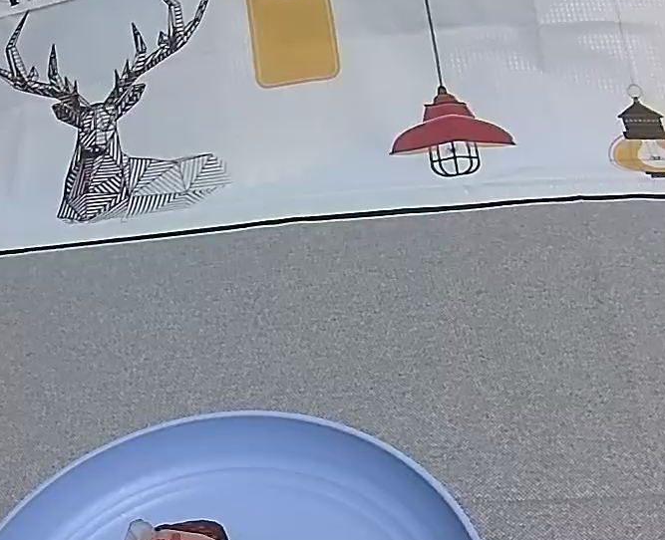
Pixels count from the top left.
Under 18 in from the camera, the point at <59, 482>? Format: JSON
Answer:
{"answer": true}
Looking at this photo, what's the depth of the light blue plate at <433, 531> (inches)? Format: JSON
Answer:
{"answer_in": 10.1}
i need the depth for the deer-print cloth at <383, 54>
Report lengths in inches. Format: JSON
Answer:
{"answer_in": 20.1}
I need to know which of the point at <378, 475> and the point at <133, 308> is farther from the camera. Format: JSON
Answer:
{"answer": "point at <133, 308>"}
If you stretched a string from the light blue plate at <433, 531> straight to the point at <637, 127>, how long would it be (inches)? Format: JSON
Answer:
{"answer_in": 13.3}
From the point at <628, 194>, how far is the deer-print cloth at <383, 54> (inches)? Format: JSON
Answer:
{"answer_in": 7.5}
